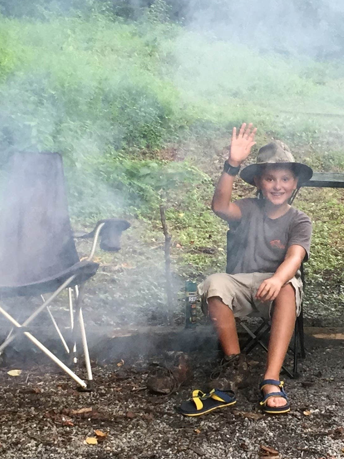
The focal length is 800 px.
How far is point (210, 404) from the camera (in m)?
3.627
